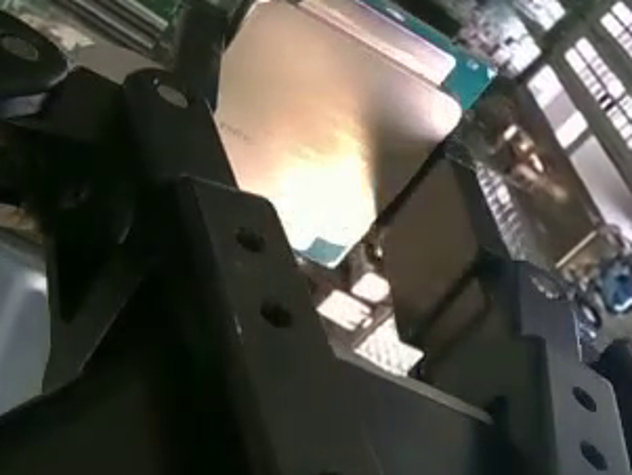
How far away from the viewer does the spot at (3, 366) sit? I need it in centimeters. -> 38.0 cm
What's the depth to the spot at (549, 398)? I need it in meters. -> 0.092 m
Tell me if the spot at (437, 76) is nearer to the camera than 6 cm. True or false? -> False
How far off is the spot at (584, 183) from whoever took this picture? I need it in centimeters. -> 30.9 cm
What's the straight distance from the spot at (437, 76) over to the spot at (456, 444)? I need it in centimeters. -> 6.9 cm
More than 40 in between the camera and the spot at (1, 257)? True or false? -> False
